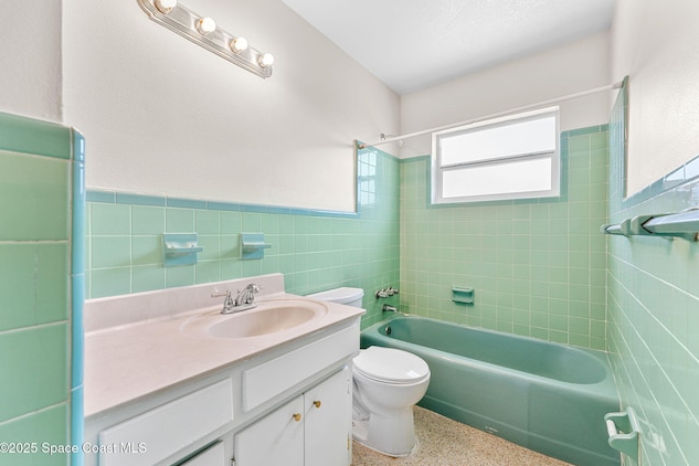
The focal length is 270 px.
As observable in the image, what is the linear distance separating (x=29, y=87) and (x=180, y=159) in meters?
0.86

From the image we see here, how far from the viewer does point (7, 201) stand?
0.38m

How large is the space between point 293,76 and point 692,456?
2121mm

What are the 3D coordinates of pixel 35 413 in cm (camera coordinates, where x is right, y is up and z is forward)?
(-45, -26, 39)

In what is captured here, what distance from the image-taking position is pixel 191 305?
1234 mm

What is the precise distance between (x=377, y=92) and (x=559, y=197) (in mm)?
1721

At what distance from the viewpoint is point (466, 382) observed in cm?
172

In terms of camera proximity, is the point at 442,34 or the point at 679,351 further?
the point at 442,34

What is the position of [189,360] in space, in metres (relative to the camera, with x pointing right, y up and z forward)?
(-0.46, -0.37, 0.79)

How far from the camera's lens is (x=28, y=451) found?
39 centimetres

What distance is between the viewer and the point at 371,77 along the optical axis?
241 cm

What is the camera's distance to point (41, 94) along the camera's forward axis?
0.43 m

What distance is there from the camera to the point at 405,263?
2741 millimetres

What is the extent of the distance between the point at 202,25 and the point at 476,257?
2.39 metres

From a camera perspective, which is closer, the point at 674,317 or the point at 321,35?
the point at 674,317

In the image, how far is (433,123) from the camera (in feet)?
8.54

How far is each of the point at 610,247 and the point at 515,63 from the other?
1.57 metres

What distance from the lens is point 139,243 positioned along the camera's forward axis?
1107 millimetres

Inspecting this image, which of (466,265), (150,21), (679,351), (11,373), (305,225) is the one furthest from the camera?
(466,265)

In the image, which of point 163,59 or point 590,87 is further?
point 590,87

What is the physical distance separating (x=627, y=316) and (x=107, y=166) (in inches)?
85.3

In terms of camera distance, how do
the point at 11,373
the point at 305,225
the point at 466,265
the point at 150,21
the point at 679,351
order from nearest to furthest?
the point at 11,373
the point at 679,351
the point at 150,21
the point at 305,225
the point at 466,265

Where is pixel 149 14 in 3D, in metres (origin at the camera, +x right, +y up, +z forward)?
(-0.82, 0.90, 1.13)
